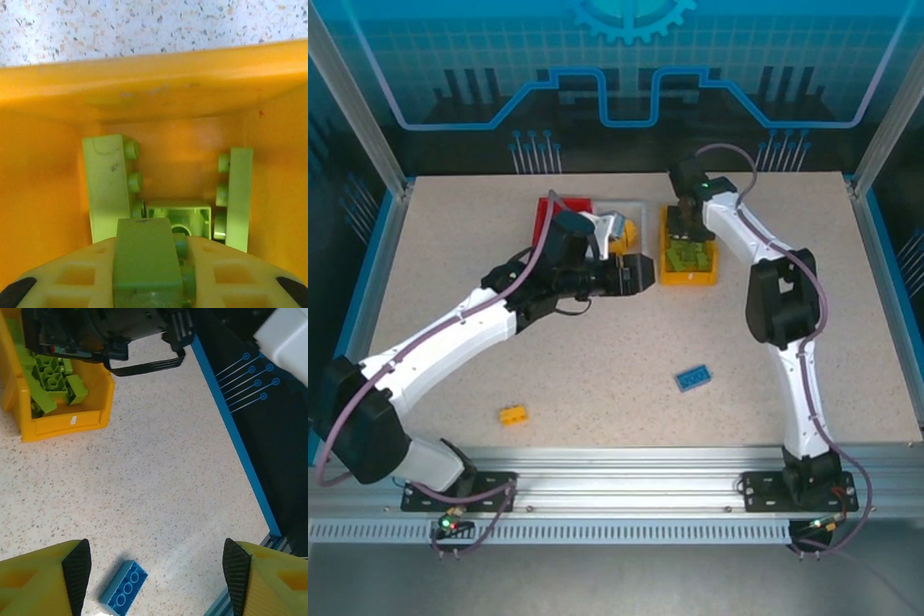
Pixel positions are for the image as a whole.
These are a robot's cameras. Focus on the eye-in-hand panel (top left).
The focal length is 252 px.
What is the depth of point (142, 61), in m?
0.070
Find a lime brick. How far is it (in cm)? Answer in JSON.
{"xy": [144, 253], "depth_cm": 7.2}
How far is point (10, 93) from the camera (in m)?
0.072
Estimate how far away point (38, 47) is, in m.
0.151
